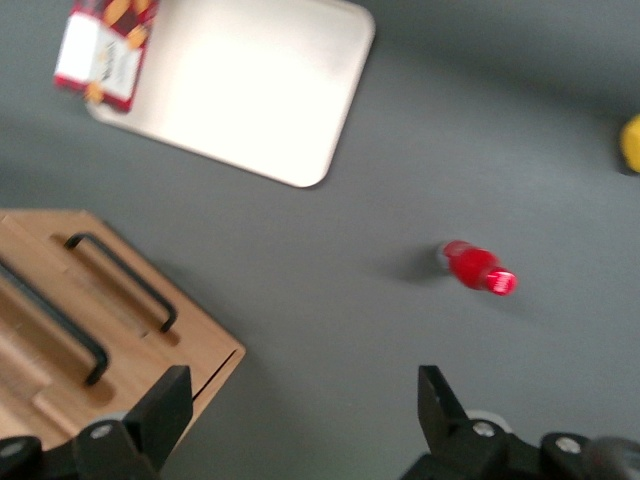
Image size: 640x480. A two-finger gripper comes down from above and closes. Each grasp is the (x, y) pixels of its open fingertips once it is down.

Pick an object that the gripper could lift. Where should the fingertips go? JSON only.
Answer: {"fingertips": [[475, 296], [499, 255]]}

